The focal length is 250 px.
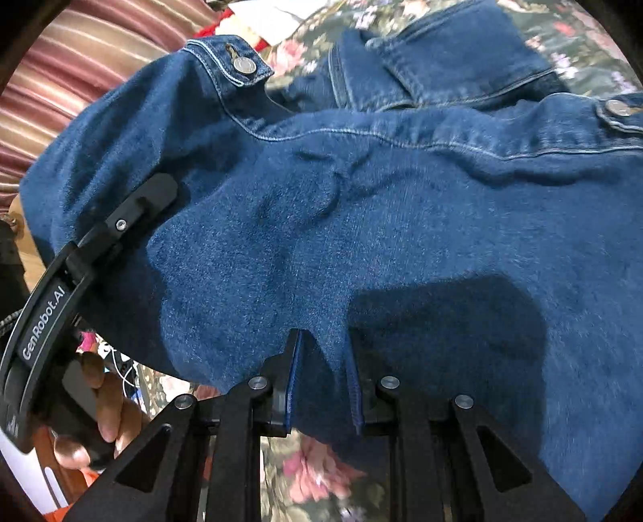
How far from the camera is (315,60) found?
18.6 centimetres

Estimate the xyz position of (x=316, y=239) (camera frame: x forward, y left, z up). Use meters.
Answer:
(0.120, 0.004, 0.015)

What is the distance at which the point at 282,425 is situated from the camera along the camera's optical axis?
0.209 feet

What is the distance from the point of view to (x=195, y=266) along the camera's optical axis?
0.107m

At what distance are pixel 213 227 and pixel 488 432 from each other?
13.8 centimetres

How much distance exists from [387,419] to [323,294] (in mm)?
63

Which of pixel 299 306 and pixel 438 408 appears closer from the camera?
pixel 438 408

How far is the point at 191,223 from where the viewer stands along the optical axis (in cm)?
10.7

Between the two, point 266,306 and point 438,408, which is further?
point 266,306

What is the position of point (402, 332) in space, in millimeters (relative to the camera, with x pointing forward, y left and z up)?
(108, -36, -28)

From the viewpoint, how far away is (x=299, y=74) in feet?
0.631

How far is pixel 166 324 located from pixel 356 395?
9.7cm

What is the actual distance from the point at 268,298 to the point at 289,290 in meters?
0.010

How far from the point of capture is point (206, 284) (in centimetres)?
10.8

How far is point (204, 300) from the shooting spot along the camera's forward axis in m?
0.108

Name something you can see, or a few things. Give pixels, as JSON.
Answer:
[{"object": "blue denim jacket", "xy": [402, 225]}]

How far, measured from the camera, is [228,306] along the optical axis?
0.358 feet

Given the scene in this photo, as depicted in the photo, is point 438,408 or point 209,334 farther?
point 209,334
